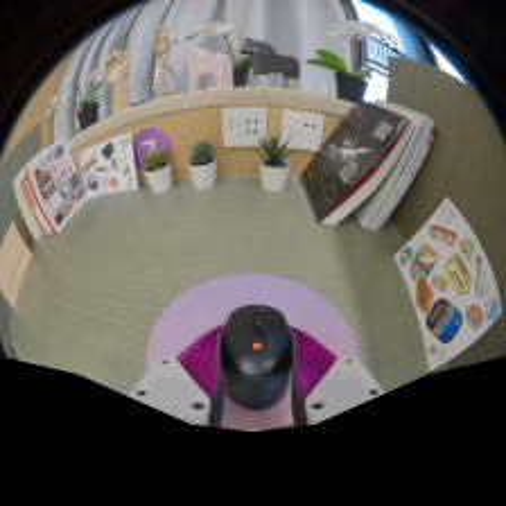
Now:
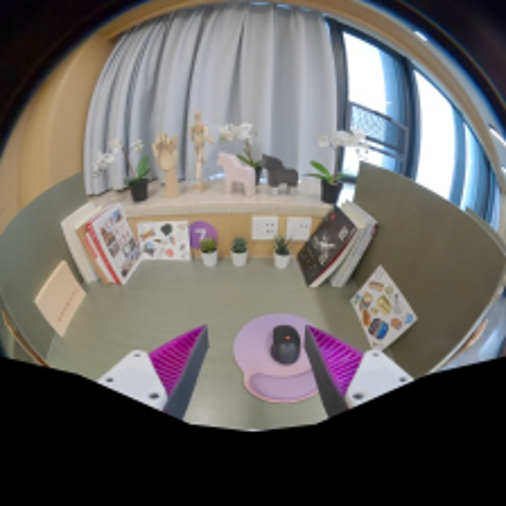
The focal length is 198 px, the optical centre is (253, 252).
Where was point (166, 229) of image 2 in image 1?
[107, 151]
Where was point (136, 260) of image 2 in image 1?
[78, 201]
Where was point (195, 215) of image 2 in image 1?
[139, 122]
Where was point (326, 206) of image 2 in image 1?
[346, 104]
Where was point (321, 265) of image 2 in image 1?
[345, 184]
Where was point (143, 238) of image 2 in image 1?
[85, 170]
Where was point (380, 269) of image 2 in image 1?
[449, 206]
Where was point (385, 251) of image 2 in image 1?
[454, 175]
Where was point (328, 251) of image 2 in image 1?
[357, 160]
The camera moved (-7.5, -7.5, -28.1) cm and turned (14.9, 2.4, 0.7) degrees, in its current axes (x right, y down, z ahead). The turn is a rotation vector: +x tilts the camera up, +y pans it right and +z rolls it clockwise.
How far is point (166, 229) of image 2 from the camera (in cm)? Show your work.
Same point in image 1: (107, 151)
Lens distortion: too large to triangulate
Estimated depth ≈ 66.2 cm
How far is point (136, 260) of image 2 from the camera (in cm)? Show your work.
Same point in image 1: (78, 201)
Lens distortion: too large to triangulate
Estimated depth ≈ 66.1 cm
